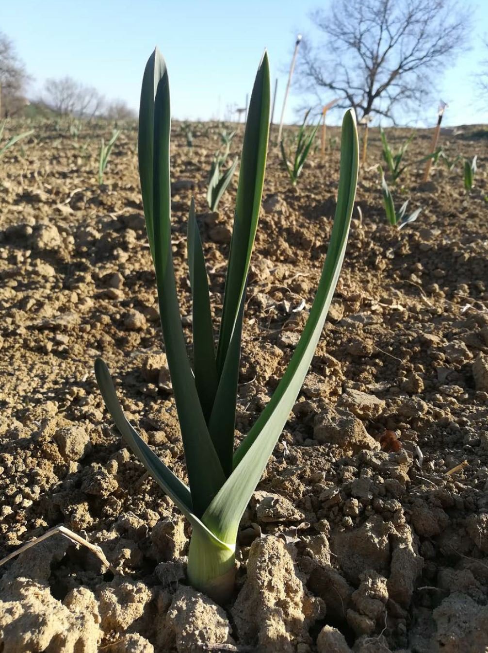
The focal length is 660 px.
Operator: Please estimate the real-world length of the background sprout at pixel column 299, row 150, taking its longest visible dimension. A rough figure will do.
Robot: 0.2 m
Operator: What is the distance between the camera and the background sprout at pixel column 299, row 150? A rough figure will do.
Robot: 2.0 m
